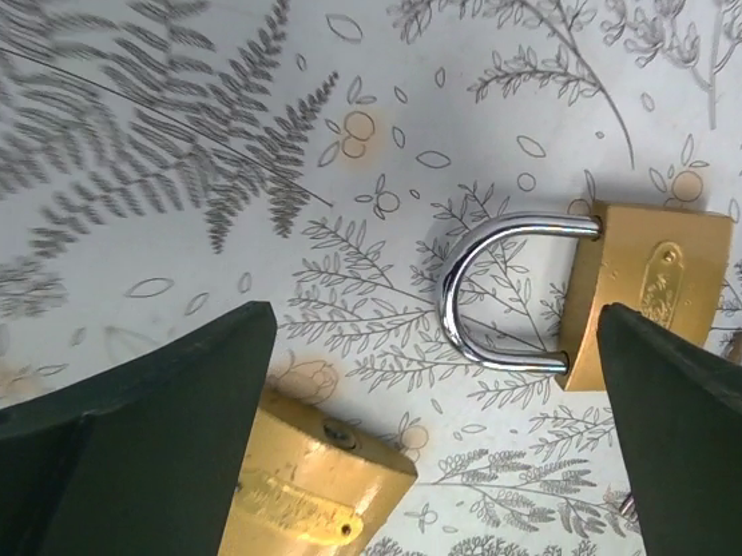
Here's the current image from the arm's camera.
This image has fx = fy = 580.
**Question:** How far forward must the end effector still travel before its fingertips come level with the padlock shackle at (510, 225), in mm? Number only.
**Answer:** 41

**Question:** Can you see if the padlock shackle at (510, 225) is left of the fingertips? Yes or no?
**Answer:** no

